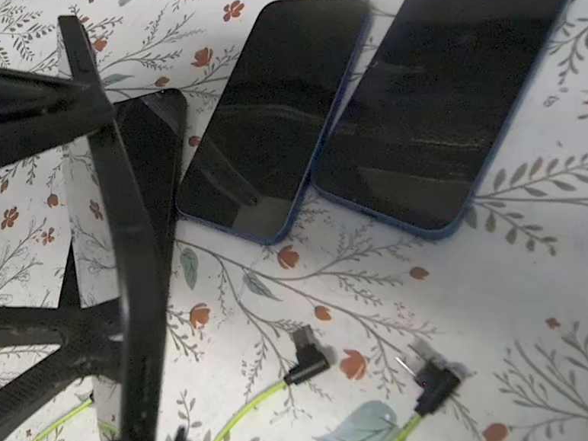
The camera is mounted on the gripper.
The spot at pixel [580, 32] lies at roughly 10.9 in from the camera.
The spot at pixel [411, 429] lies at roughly 8.7 in from the camera.
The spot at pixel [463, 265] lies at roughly 9.7 in from the camera.
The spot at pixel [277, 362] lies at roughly 9.7 in from the camera.
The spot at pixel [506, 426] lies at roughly 8.6 in from the camera.
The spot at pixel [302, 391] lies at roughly 9.4 in from the camera.
